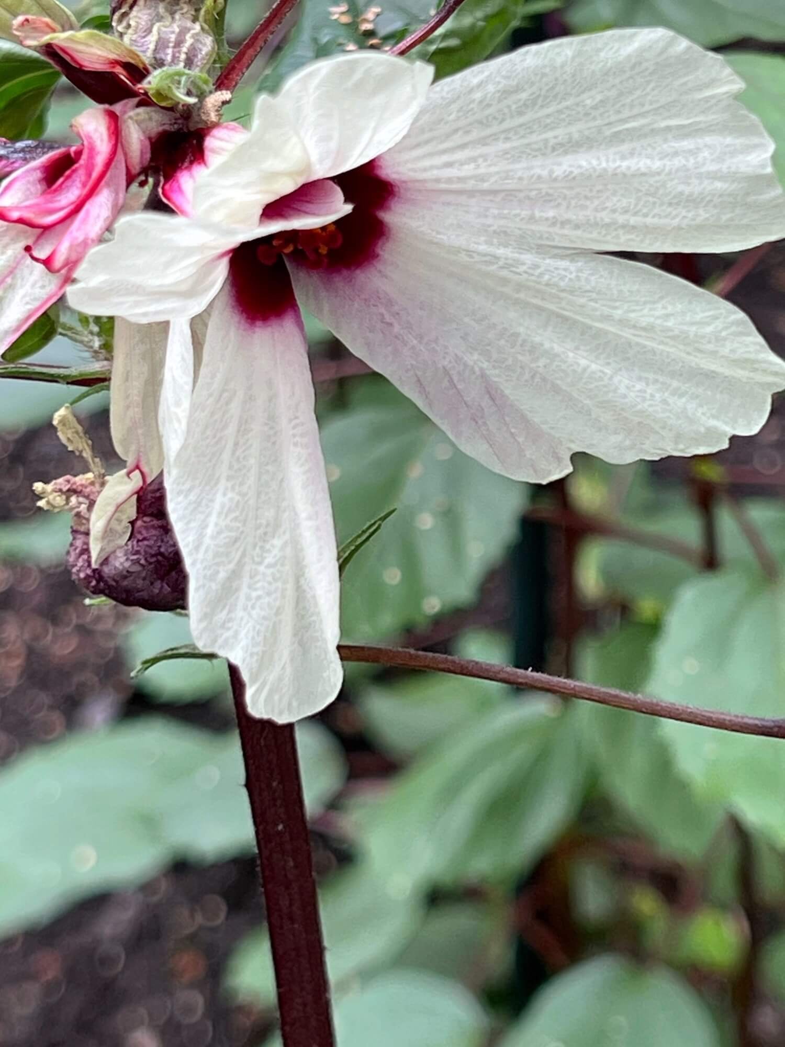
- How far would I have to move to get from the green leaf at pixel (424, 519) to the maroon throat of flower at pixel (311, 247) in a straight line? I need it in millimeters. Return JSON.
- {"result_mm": 193}
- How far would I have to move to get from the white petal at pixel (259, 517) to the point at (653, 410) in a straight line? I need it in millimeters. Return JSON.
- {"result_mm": 46}
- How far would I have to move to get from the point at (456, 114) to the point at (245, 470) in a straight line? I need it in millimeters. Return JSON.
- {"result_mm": 45}
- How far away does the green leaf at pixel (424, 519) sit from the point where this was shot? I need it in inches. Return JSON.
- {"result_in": 15.9}
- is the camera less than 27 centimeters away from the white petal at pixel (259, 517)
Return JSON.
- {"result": true}
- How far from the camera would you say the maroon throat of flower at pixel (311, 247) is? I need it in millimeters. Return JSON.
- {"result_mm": 215}
